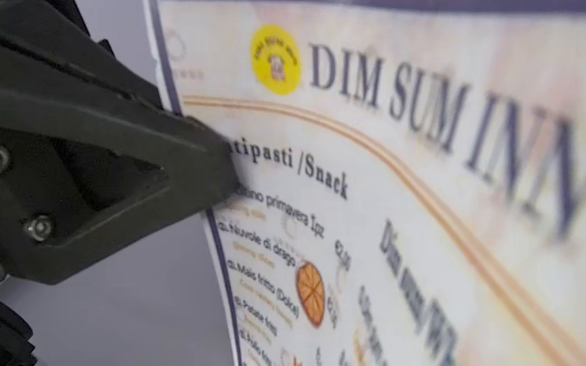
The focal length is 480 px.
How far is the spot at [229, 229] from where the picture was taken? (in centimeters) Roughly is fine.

Roughly 14 cm from the viewpoint.

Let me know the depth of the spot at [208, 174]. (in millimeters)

It's 124 mm away.

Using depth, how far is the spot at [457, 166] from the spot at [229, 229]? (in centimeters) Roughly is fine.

The distance is about 9 cm.

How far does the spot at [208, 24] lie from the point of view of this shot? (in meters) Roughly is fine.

0.12 m or so.

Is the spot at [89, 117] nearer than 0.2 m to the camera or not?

Yes.

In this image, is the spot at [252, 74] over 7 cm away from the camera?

Yes.

